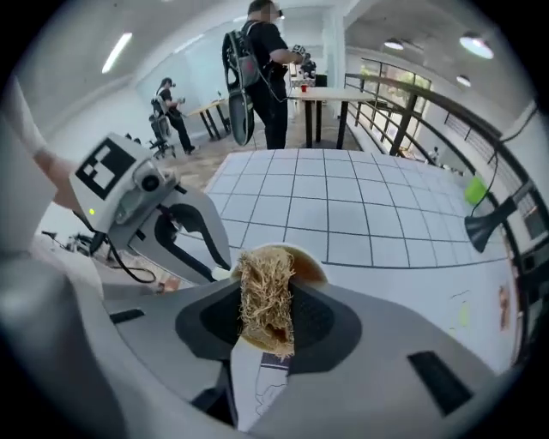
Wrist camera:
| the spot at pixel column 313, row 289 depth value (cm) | 7.2 |
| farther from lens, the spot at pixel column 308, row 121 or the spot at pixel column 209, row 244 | spot at pixel column 308, row 121 |
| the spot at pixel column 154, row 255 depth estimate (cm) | 10.1 |
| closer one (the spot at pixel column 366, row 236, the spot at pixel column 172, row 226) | spot at pixel column 172, row 226 |
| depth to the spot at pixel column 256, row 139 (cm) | 230.6 |
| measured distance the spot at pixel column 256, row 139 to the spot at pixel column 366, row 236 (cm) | 264.9 |
